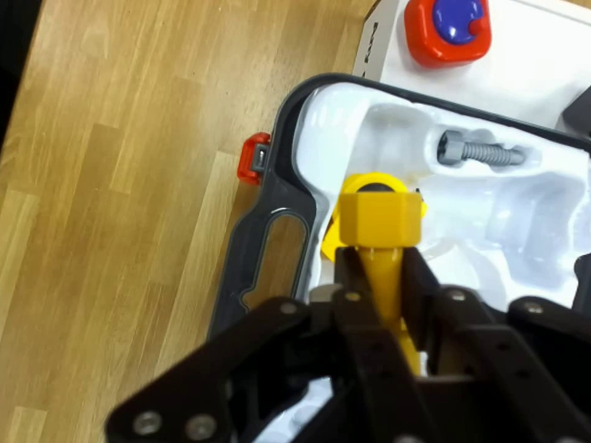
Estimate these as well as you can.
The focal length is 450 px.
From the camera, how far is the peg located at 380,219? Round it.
0.16 m

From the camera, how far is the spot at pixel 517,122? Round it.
0.28 m

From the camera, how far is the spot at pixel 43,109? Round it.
0.39 m

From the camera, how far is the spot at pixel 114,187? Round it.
0.40 m

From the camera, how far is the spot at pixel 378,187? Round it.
0.28 m

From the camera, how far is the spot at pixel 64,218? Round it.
0.40 m

